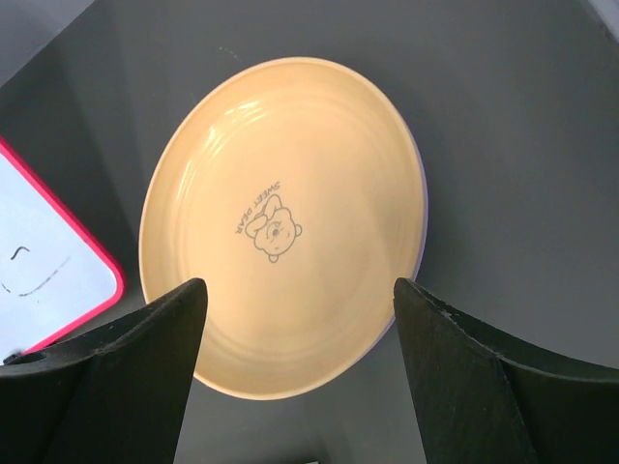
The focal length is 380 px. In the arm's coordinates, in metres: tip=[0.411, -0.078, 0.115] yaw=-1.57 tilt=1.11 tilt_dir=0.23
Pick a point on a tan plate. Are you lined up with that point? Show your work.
Tan plate: pixel (286, 195)
Spot straight below the gripper: (352, 292)
Error right in the picture ~ -0.044 m
Error up in the picture ~ 0.061 m
Picture right, in the arm's axes = (cos(yaw), sin(yaw)) = (cos(-1.57), sin(-1.57)) = (0.001, -1.000)
Picture up, in the arm's axes = (-sin(yaw), cos(yaw)) = (1.000, 0.001)
Move = error right * picture right + error up * picture up = -0.044 * (0.001, -1.000) + 0.061 * (1.000, 0.001) = (0.061, 0.044) m
New position = tip + move = (0.411, -0.078) + (0.061, 0.044) = (0.472, -0.034) m
Length of the move = sqrt(0.061**2 + 0.044**2) = 0.075 m
Lined up (within 0.02 m)? 0.075 >= 0.02, so no
